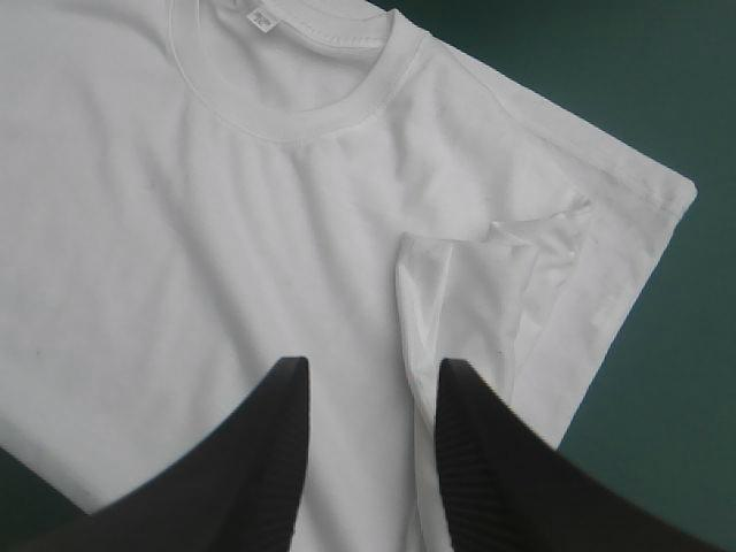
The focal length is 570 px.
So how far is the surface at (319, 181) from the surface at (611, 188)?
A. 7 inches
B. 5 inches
A. 7 inches
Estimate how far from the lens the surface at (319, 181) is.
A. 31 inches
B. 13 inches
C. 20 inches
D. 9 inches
B. 13 inches
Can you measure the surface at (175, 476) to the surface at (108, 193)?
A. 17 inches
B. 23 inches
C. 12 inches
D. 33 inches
C. 12 inches
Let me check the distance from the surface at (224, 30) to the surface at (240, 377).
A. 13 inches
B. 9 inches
B. 9 inches
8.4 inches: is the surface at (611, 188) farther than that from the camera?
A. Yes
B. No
A. Yes
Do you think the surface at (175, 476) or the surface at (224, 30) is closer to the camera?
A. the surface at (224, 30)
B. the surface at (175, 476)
B. the surface at (175, 476)
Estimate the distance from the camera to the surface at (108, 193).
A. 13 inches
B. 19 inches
A. 13 inches
